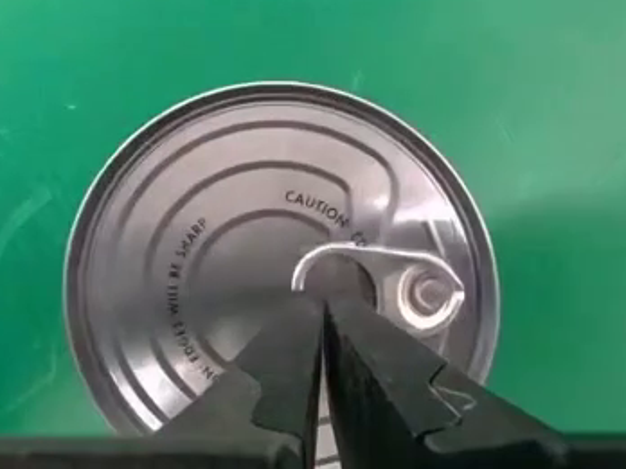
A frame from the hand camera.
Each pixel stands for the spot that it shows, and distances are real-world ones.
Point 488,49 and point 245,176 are 64 millimetres apart.
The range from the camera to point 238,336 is 130 millimetres.
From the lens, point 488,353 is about 138 millimetres away.
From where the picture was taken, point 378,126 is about 132 millimetres away.
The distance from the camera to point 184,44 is 140 millimetres.
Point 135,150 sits 129 millimetres from the camera.
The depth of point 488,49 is 137 millimetres.
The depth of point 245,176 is 129 millimetres.
